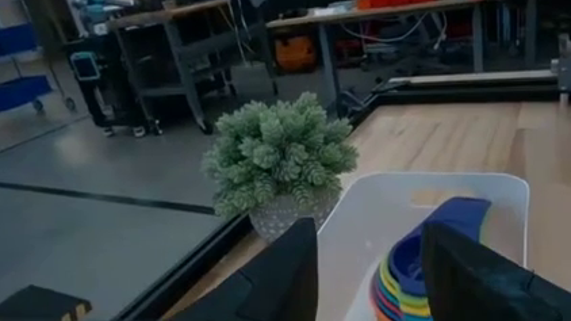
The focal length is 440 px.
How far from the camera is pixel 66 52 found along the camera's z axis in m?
4.149

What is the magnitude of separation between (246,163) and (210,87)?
4.195 m

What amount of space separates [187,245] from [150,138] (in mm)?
2125

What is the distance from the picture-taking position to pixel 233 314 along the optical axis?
6.1 cm

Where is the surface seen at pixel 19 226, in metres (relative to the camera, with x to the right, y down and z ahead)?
(-1.670, 0.422, 2.968)

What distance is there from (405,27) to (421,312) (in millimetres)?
3792

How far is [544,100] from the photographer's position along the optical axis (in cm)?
66.5

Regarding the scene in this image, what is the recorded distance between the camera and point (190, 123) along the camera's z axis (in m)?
4.403

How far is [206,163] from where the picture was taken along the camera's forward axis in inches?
17.11

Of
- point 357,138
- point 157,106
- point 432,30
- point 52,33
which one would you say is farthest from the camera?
point 52,33

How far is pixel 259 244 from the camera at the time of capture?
18.30 inches

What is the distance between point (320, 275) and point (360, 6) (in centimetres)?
330.7

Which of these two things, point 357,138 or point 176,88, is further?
point 176,88

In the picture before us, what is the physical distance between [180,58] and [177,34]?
20.1cm

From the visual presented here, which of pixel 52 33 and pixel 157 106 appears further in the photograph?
pixel 52 33

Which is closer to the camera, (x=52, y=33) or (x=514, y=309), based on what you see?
(x=514, y=309)

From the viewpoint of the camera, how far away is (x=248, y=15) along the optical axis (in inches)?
168.32

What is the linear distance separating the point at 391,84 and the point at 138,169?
114.97 inches

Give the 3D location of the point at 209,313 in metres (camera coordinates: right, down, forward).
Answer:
(-0.010, 0.021, 0.062)

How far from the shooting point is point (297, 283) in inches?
2.88

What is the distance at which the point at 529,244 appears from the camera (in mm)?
364

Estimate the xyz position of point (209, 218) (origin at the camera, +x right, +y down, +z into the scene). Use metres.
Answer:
(-0.417, 0.325, 2.500)

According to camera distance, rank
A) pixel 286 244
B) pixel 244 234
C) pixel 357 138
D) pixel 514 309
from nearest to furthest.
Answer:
pixel 514 309, pixel 286 244, pixel 244 234, pixel 357 138
